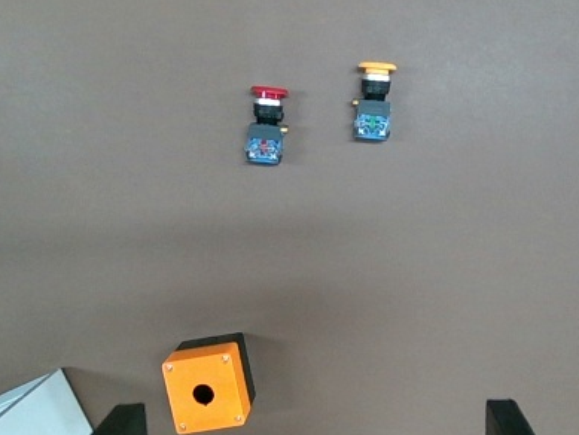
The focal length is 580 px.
**If a laser dot intended for the red-capped button at (268, 127) fell on the orange-capped button at (377, 103), would the dot be off to the left or right of where it should be?**
Right

**Would the orange-capped button at (377, 103) have to shift left in the image to move horizontally toward the red-capped button at (268, 127)?**
Yes

